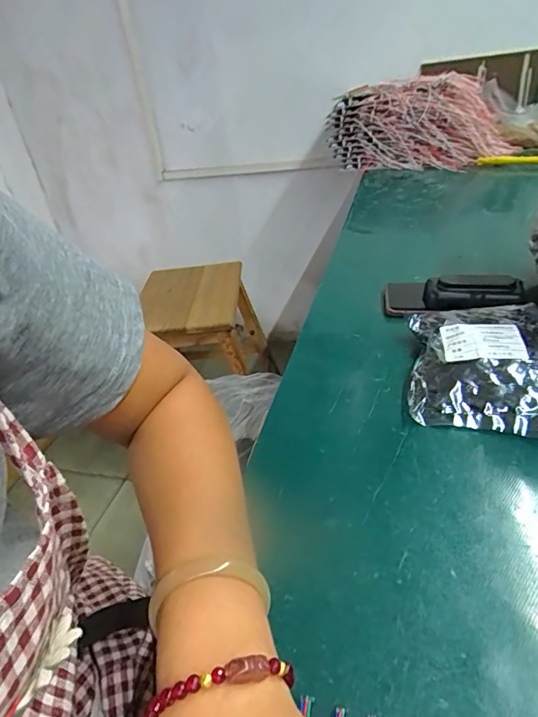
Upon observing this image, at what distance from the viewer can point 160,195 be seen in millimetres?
1606

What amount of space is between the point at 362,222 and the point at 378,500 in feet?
2.064

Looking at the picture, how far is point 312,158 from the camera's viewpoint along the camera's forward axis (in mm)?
1239

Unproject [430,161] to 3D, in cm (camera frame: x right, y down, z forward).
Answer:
(38.4, -46.9, 106.9)

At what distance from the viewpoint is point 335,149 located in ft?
3.766

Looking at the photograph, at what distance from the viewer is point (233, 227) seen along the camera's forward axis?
5.333ft

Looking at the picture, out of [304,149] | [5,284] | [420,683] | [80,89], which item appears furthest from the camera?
[80,89]

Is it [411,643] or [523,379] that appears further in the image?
[523,379]

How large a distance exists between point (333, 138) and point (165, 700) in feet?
3.896

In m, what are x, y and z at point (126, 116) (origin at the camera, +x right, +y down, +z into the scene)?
(-0.460, -0.783, 1.454)

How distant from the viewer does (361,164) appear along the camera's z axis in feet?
3.654

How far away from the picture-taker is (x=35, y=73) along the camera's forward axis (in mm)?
1406

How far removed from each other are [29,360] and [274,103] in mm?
1232

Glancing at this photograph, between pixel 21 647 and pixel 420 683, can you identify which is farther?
pixel 420 683

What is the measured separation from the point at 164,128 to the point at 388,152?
2.532 feet

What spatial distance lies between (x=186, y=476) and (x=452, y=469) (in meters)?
0.203

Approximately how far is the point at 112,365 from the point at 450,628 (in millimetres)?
245

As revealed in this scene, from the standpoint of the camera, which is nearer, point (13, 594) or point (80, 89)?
point (13, 594)

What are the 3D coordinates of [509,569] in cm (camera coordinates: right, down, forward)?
(14.9, 13.1, 28.0)

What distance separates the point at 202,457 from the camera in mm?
295

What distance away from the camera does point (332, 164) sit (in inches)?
47.26

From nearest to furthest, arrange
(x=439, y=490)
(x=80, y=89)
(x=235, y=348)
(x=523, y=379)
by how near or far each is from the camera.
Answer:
(x=439, y=490) → (x=523, y=379) → (x=235, y=348) → (x=80, y=89)

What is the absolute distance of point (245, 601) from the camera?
0.712ft
